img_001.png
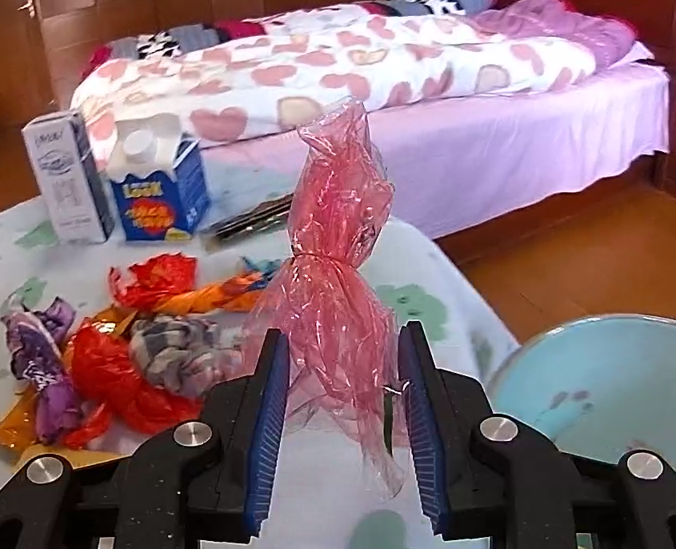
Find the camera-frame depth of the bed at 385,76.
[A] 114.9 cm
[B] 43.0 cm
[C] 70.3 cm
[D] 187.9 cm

A

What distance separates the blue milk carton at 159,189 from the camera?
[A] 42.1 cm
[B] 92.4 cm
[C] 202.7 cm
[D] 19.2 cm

A

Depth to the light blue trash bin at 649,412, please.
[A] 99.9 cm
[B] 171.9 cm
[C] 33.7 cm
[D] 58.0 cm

C

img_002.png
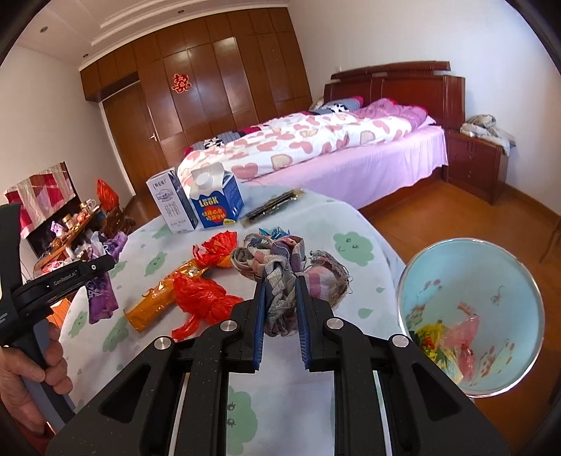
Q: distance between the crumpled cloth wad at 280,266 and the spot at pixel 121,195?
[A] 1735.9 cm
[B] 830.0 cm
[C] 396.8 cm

C

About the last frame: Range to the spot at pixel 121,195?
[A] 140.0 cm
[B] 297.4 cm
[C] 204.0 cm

B

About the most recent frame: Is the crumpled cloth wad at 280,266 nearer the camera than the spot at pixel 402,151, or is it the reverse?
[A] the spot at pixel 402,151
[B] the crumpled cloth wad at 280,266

B

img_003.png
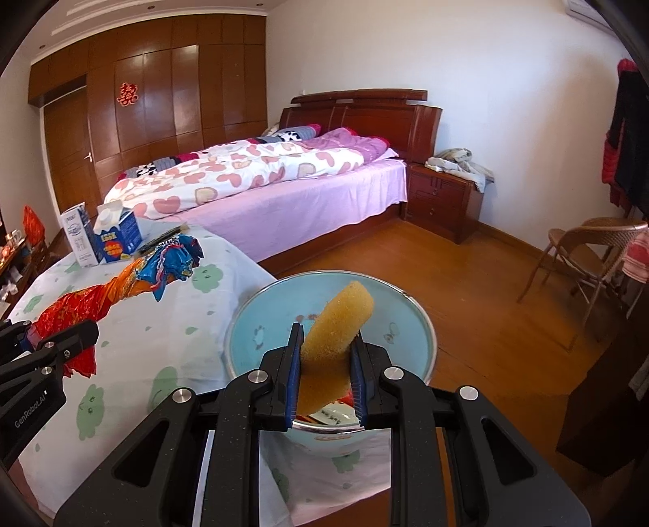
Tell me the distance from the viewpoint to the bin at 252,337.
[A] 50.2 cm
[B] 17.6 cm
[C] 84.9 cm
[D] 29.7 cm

D

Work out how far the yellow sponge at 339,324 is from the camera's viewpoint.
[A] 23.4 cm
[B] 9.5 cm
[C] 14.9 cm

B

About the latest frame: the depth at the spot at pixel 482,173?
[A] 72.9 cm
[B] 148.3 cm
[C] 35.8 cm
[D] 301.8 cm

B

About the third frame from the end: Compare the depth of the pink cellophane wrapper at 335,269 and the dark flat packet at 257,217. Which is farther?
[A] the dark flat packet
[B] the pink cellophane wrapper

A

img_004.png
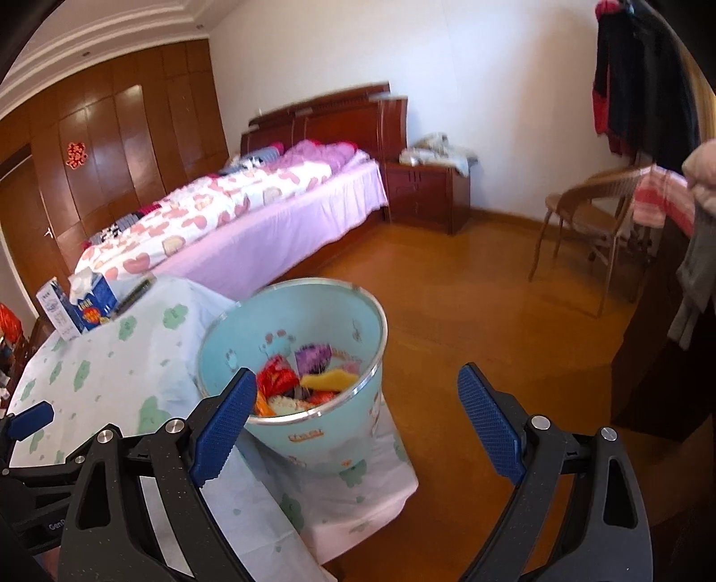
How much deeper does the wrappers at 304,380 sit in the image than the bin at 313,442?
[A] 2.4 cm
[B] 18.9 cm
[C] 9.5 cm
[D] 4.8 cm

C

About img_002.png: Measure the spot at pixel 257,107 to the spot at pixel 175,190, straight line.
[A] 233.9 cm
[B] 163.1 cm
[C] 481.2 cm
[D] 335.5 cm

D

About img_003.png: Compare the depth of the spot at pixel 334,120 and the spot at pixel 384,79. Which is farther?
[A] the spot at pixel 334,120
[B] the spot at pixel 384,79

A

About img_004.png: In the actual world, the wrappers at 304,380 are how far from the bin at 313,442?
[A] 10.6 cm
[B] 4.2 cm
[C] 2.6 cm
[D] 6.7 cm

A

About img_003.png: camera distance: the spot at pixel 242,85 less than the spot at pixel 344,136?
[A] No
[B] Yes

A

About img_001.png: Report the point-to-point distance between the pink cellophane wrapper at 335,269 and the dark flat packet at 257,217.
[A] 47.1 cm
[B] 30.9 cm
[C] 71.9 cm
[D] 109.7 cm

B

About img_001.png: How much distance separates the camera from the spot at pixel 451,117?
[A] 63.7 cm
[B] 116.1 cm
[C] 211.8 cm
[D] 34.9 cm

B

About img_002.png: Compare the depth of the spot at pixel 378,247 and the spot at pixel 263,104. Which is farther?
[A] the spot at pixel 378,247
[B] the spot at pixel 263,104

B

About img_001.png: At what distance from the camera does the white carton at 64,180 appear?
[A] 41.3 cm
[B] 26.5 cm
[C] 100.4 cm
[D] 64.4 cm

A

